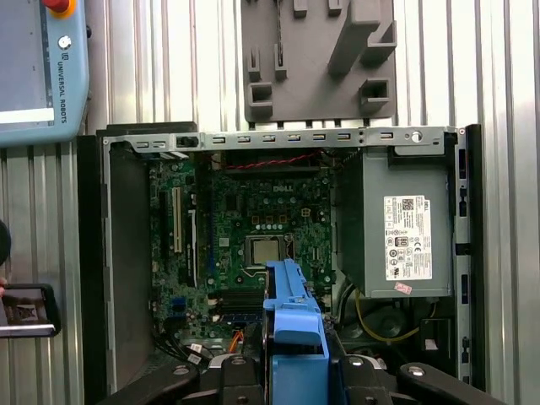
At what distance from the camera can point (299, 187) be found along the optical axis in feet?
1.468

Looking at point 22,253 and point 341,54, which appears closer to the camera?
point 341,54

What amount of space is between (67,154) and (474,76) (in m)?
0.580

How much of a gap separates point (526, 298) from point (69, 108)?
66.5 centimetres

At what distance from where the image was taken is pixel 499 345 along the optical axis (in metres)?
0.458

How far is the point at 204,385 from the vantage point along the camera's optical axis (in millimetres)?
106

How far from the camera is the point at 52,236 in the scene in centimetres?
47.2

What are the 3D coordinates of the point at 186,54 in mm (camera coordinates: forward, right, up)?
(465, -118, 213)

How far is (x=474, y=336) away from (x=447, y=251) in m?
0.077

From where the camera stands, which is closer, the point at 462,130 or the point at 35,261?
the point at 462,130

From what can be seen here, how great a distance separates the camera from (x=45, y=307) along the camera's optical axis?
0.459 m

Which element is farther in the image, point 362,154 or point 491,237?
point 491,237

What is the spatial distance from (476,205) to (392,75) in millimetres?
245

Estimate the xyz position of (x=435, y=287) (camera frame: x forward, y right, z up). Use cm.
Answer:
(30.4, 15.2, -7.4)

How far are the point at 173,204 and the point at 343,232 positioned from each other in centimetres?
22.6

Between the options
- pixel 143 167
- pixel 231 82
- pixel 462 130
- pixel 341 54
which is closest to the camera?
pixel 462 130

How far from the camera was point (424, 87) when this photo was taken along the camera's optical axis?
1.506ft

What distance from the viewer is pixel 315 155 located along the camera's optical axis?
1.018 feet

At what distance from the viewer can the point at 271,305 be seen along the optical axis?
0.518 feet

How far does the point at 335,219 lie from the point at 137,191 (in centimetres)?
25.5

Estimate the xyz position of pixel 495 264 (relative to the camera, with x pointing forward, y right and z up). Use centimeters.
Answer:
(45.8, 31.3, -8.1)

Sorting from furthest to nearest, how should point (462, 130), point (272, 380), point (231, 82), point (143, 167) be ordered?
point (231, 82)
point (143, 167)
point (462, 130)
point (272, 380)

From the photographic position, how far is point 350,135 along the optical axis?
11.51 inches
